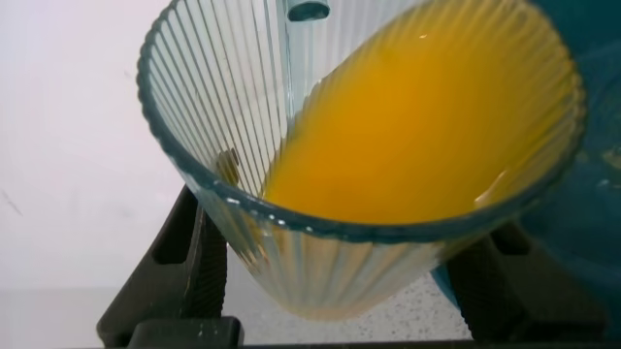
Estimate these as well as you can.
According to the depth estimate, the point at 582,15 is 20.1 cm from the camera.
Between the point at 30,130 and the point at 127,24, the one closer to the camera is the point at 127,24.
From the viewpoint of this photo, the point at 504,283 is 6.9 cm away.
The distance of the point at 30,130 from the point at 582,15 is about 58.9 cm.
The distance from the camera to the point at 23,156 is 44.7 cm.
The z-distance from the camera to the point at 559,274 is 7.0 cm.
